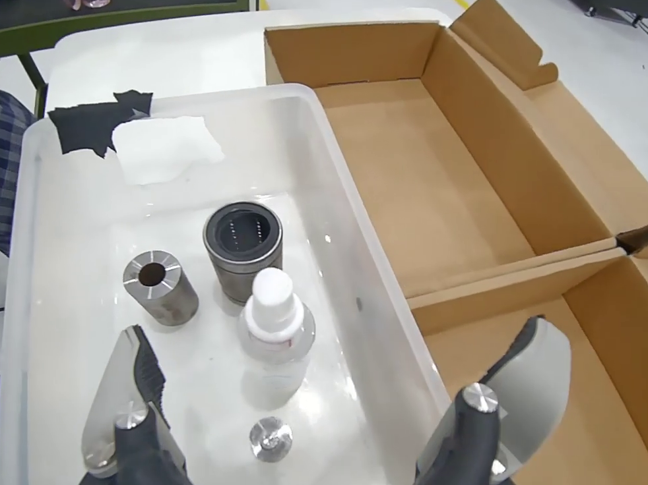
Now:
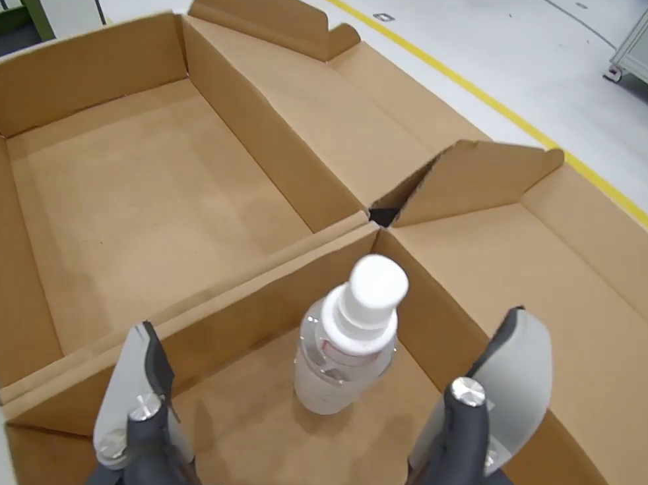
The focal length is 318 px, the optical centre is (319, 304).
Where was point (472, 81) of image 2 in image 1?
hidden
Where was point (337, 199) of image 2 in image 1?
[580, 222]
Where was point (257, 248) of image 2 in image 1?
[482, 241]
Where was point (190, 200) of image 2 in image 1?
[428, 187]
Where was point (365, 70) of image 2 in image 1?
[559, 107]
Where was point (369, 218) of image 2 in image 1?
[616, 244]
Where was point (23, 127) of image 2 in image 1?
hidden
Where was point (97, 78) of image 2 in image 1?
[357, 61]
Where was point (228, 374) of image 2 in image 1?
[462, 332]
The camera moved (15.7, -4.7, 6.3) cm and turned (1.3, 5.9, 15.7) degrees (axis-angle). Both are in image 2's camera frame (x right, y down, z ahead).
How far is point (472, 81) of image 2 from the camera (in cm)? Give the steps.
Same point in image 1: hidden, so can't triangulate
Depth ≈ 166.6 cm
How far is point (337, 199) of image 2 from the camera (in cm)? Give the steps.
Same point in image 1: (580, 222)
Lens distortion: too large to triangulate
Depth ≈ 21.6 cm
